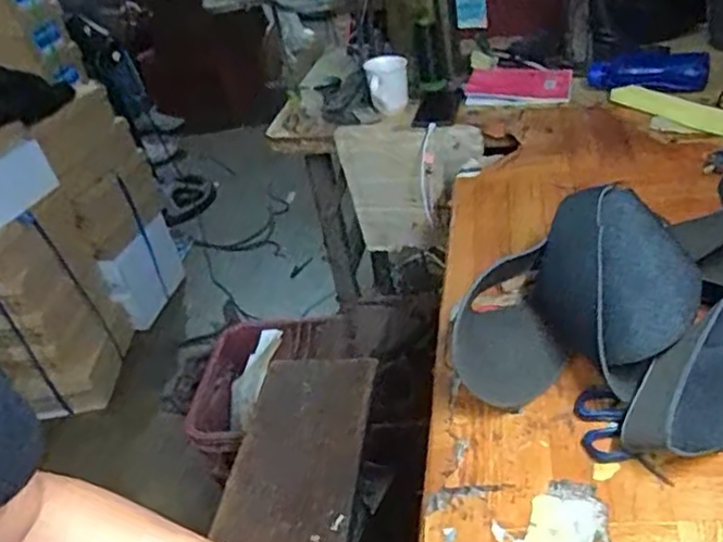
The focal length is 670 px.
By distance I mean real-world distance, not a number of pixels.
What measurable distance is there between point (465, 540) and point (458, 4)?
1.428 m

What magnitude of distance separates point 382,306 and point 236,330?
0.396m

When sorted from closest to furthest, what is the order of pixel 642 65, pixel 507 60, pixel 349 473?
pixel 349 473 → pixel 642 65 → pixel 507 60

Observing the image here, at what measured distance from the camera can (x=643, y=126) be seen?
3.792ft

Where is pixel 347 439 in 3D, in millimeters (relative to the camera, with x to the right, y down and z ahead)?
(-19, 269, 1064)

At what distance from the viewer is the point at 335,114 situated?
140.3 cm

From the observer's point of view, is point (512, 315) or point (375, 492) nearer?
point (512, 315)

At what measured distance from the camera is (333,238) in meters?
1.615

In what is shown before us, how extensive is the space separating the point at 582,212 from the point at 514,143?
45.9 centimetres

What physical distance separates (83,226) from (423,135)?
1200 mm

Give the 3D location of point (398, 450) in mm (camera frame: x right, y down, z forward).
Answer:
(73, 345, 1268)

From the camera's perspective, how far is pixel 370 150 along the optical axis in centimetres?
132.7

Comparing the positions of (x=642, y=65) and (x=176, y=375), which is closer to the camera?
(x=642, y=65)

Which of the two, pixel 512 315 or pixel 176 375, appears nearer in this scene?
pixel 512 315

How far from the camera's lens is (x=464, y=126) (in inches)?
49.87

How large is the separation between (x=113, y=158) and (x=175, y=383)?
28.56 inches

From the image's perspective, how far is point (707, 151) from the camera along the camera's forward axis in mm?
996

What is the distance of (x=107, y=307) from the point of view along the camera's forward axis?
6.886 feet

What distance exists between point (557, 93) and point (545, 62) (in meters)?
0.198

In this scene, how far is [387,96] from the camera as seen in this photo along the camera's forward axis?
4.343 ft

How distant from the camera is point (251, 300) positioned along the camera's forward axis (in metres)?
2.208

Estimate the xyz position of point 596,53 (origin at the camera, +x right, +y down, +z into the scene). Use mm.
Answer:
(498, -455, 1412)

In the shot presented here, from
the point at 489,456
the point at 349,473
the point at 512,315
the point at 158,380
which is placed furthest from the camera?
the point at 158,380
